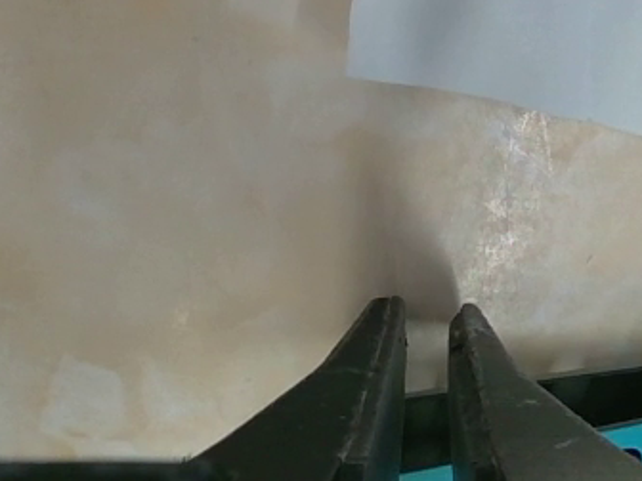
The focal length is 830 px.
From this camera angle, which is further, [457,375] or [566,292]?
[566,292]

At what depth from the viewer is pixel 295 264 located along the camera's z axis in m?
0.144

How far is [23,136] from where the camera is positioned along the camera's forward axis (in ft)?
0.427

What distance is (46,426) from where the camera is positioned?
15.4 centimetres

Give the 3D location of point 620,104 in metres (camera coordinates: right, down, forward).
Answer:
(0.052, -0.024, 0.136)

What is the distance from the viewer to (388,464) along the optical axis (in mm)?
117

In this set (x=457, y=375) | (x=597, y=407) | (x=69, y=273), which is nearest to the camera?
(x=457, y=375)

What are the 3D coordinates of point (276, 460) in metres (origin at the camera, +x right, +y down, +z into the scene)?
(-0.004, 0.021, 0.080)

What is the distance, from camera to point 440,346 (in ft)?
0.509

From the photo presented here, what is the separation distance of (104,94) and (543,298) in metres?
0.085

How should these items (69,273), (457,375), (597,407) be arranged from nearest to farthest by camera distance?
(457,375), (69,273), (597,407)

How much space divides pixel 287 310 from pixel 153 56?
1.95 inches

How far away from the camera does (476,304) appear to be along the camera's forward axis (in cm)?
15.2

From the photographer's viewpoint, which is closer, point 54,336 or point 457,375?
point 457,375

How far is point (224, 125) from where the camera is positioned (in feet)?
0.433

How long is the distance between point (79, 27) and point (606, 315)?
106mm

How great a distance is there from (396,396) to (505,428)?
4.0 centimetres

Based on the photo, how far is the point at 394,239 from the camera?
14.4cm

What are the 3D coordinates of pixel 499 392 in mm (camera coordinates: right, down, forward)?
(22, 18, 98)

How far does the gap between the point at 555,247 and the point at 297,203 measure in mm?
48

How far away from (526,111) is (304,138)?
0.037 metres

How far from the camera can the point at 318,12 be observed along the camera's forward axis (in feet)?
0.412
